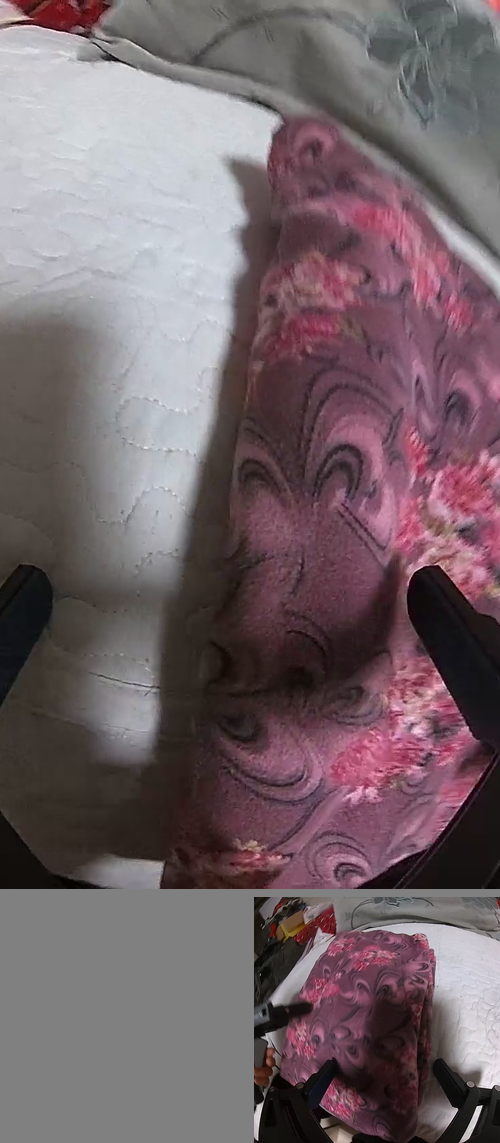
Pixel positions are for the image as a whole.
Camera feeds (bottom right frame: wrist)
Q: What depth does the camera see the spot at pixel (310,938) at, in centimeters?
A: 55.7 cm
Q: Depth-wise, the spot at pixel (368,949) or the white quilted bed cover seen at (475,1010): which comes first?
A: The white quilted bed cover seen at (475,1010)
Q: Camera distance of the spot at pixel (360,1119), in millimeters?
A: 76 mm
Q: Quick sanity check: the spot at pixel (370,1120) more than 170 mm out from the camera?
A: No
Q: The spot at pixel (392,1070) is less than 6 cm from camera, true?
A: No
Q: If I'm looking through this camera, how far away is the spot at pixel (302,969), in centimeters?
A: 34.3 cm
